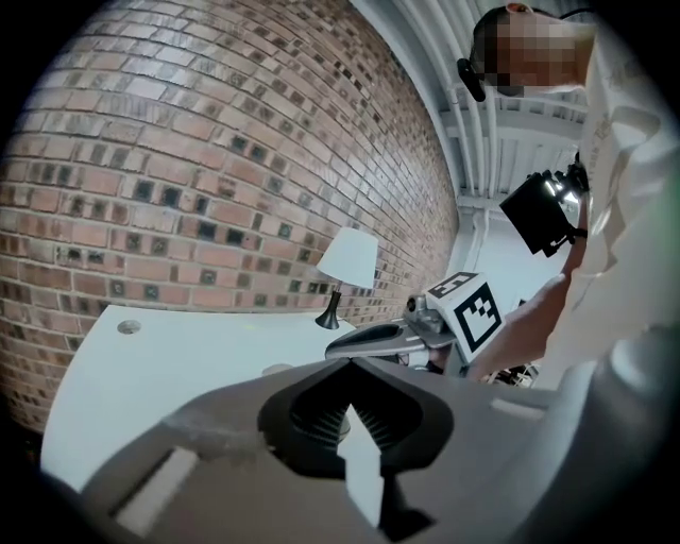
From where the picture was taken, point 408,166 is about 85.6 centimeters away.
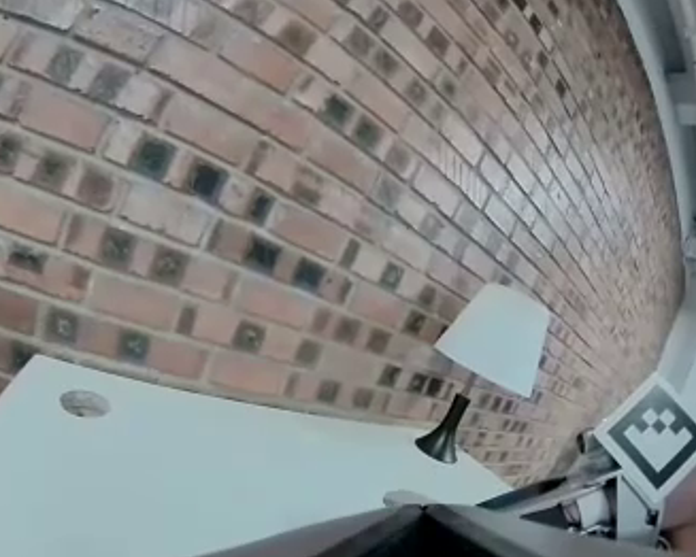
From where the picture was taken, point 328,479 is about 36.9 centimeters away.
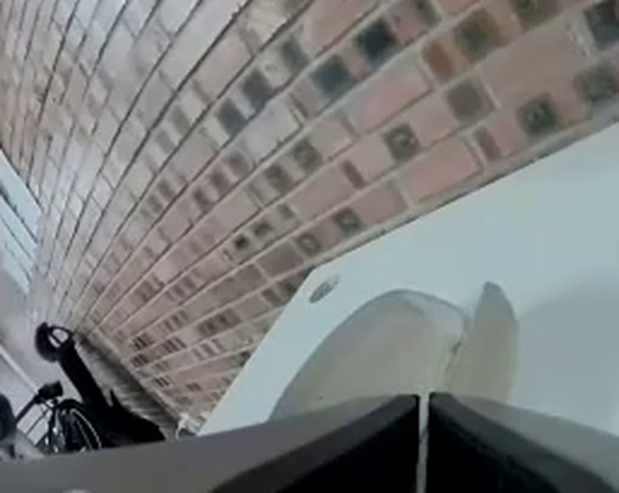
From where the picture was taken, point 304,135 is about 51.9 centimeters away.
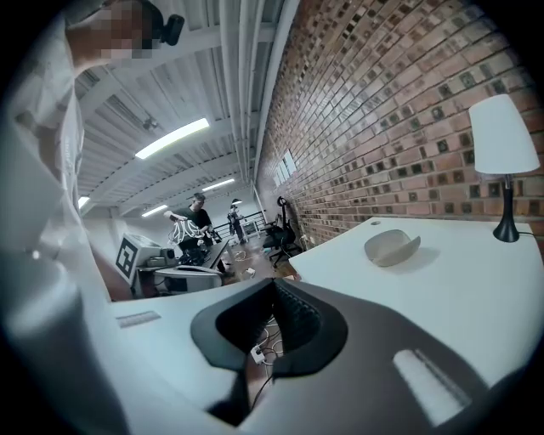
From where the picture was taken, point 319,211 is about 134.8 centimeters away.
